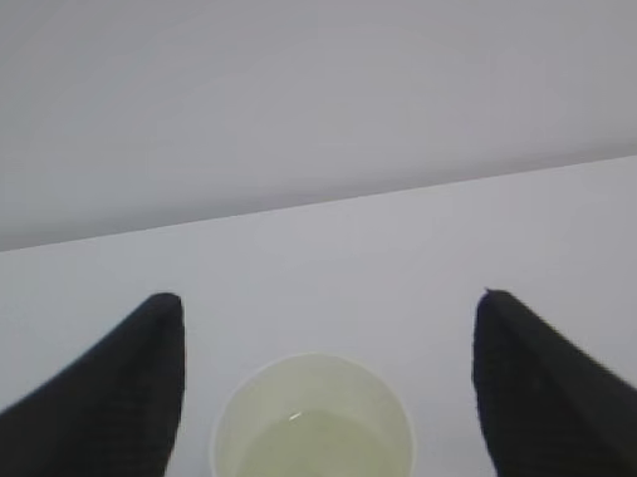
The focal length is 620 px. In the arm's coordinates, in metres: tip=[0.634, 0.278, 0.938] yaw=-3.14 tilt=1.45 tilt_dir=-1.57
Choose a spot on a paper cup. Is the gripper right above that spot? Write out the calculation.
Paper cup: pixel (312, 427)
Where the gripper would land: below the image
Offset right in the image ≈ -0.007 m
Offset up in the image ≈ 0.083 m
Image right, in the arm's axes = (cos(yaw), sin(yaw)) = (cos(-3.14), sin(-3.14)) = (-1.000, -0.002)
Image up, in the arm's axes = (-sin(yaw), cos(yaw)) = (0.002, -1.000)
Move = offset right * image right + offset up * image up = -0.007 * (-1.000, -0.002) + 0.083 * (0.002, -1.000) = (0.007, -0.083) m
New position = tip + move = (0.634, 0.278) + (0.007, -0.083) = (0.641, 0.195) m
Distance to move = sqrt(0.007^2 + (-0.083)^2) = 0.083 m
Lined up (within 0.02 m)? 0.083 >= 0.02, so no
